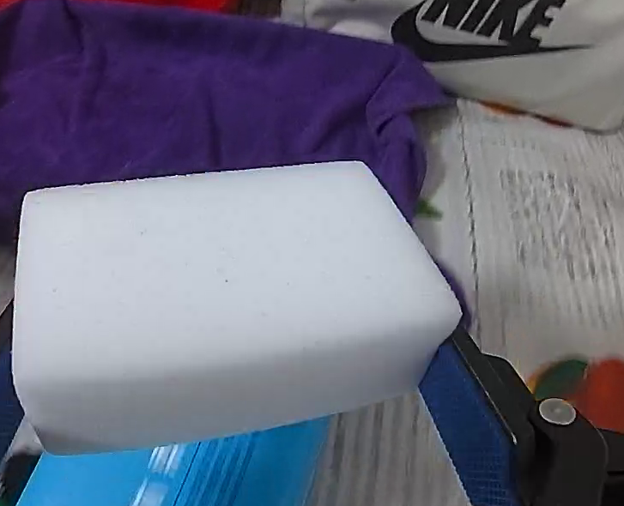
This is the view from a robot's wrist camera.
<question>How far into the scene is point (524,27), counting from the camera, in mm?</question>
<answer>~307mm</answer>
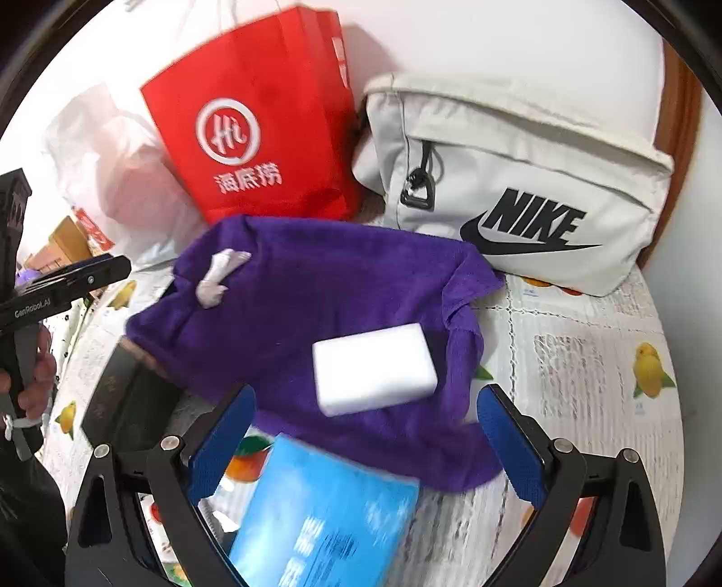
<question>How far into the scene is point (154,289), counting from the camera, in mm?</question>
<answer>~334mm</answer>
